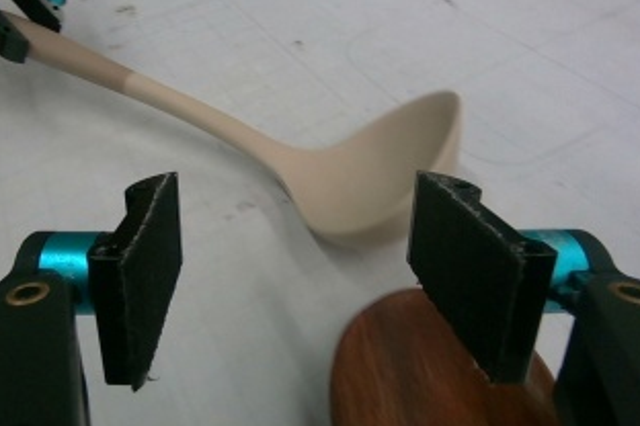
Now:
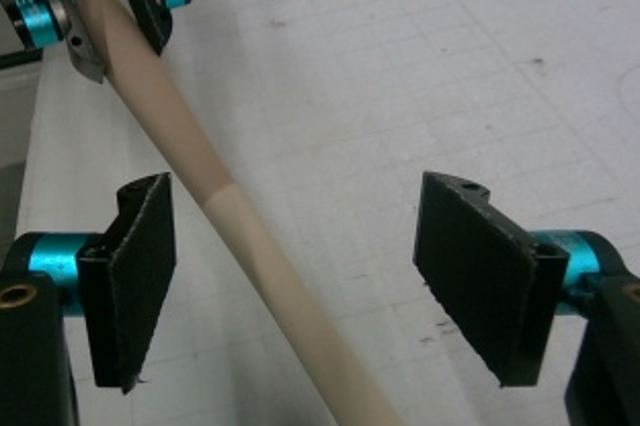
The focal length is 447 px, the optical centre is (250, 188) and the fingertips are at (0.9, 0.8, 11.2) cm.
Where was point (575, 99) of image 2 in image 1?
[321, 61]
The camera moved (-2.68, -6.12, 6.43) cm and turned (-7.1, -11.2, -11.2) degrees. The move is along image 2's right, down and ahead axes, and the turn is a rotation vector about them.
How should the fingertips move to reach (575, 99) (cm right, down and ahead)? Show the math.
Match in image 1: (321, 61)
Lens distortion: small
Without the rotation = (321, 61) rotated by (7.1, 11.2, 11.2) degrees = (452, 16)
Parallax in x = 452 - 575 = -123 px
Pixels from centre = 452 - 250 = 202 px
Depth = (focal length · move right - pixels from centre · move ahead) / parallax = (447 · (-2.68) - 202 · 6.43) / (-123) = (-1197.96 - 1298.86) / (-123) = -2496.82 / (-123) = 20.3 cm
Right of the camera ≈ 14.9 cm
Down from the camera ≈ -4.1 cm
From the fingertips = (right, down, depth) - fingertips = (14.9, -4.1, 20.3) - (0.9, 0.8, 11.2) = (14.0, -4.9, 9.1) cm
Between the fingers? no
